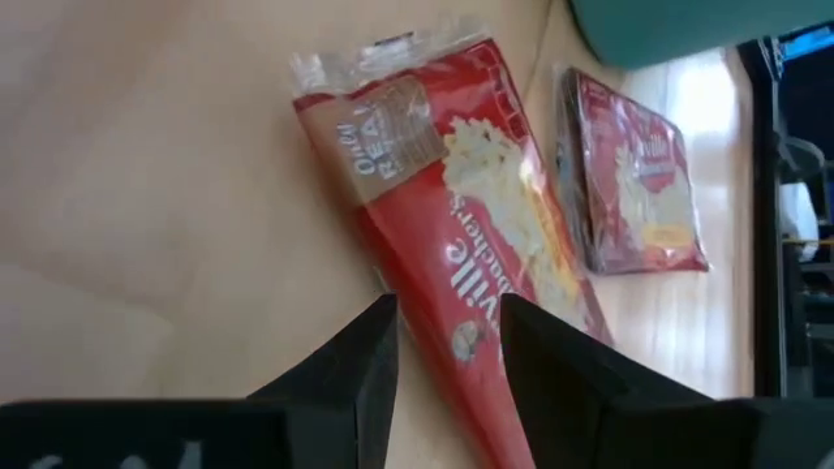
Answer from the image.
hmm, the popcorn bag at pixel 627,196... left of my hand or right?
Right.

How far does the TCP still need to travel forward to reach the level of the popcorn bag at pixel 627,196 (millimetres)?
121mm.

